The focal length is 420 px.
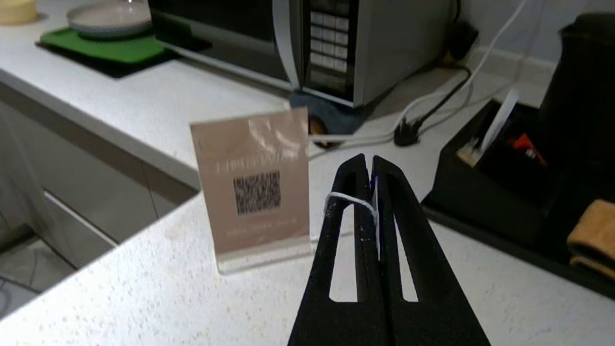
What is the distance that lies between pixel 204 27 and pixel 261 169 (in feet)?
1.554

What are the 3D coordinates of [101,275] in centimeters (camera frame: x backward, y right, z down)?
(-42.5, -20.2, 10.1)

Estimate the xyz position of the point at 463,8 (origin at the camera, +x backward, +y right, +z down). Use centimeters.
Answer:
(-82.0, 30.3, -31.9)

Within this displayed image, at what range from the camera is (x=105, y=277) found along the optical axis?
0.423 meters

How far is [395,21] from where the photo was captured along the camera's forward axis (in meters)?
0.648

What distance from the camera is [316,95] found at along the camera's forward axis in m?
0.671

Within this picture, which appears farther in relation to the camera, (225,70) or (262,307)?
(225,70)

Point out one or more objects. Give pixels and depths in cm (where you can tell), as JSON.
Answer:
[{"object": "thin white string", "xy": [350, 199]}, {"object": "square code", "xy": [254, 187], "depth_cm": 40.0}]

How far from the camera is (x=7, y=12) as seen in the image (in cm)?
106.7

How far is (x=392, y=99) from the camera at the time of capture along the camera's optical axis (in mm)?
731

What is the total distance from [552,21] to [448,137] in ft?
1.063

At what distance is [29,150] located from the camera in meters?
1.112

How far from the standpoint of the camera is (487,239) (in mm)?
445

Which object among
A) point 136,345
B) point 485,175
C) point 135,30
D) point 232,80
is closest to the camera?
point 136,345

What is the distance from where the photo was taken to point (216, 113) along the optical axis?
0.703 m

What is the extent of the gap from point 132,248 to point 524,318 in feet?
1.300

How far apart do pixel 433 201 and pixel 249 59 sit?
1.370ft

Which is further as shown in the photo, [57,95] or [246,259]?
[57,95]
